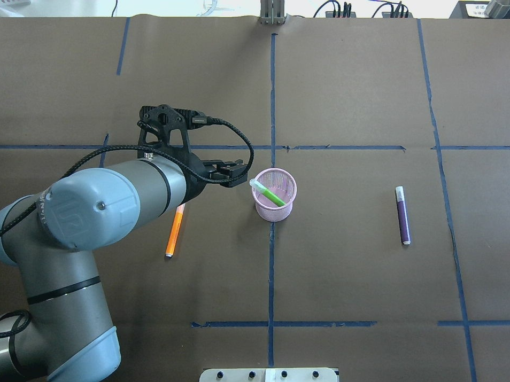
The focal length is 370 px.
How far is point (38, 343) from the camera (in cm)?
39.1
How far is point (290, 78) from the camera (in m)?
0.970
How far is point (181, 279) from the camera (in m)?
0.788
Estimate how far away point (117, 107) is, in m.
0.933
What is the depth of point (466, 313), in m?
0.766
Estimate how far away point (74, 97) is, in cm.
93.8
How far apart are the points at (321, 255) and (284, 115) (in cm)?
35.9
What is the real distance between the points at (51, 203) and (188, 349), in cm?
49.0
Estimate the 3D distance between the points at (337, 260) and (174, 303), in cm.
35.3
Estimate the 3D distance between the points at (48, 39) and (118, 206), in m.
0.909
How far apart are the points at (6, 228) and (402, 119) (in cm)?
82.8
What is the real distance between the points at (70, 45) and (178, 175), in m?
0.780
